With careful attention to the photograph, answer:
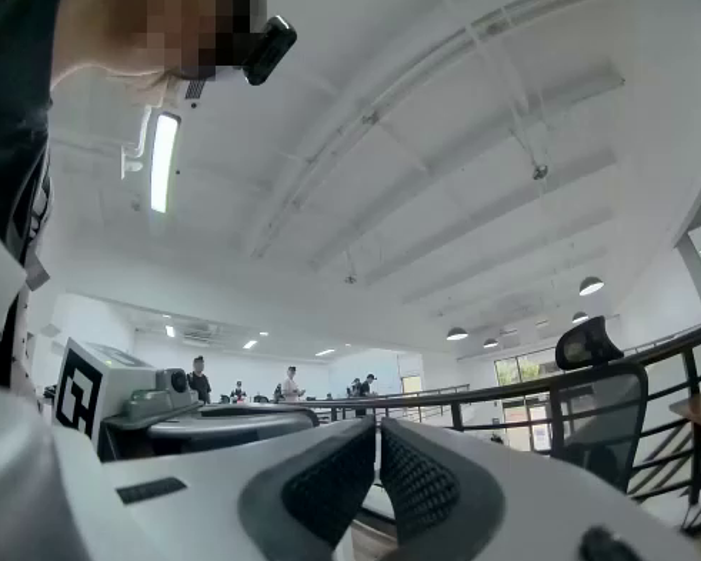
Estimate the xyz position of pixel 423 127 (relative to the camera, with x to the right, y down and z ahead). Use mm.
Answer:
(788, -1816, 2194)

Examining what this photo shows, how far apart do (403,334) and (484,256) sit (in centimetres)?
290.0

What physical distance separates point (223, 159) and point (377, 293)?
14.143ft

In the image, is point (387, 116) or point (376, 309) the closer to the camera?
point (387, 116)

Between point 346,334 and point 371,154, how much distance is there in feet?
11.261

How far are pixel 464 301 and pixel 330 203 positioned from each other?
15.875ft

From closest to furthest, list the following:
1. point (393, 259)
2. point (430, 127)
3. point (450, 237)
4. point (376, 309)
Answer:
point (430, 127)
point (450, 237)
point (393, 259)
point (376, 309)

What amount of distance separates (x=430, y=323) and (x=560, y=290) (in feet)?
13.408

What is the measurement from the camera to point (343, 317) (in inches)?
183.55

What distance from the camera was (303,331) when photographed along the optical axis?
3.989 meters

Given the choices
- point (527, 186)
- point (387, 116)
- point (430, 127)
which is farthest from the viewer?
point (527, 186)

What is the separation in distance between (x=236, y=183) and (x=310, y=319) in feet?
8.733

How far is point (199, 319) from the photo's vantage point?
2.965 metres

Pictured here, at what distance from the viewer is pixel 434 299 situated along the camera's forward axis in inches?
222.32

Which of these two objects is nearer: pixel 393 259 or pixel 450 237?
pixel 450 237

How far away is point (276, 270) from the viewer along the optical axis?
405.8 cm

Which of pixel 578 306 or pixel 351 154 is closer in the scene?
pixel 351 154

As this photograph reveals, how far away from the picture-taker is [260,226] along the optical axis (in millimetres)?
3131

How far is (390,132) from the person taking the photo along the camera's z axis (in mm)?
2261

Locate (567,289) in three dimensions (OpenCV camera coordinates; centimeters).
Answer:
(609.3, 2.5, 430.4)

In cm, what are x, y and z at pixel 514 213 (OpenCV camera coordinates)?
(290.3, -131.7, 319.2)

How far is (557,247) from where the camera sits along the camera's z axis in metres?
3.478

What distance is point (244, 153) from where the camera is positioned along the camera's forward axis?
2262mm
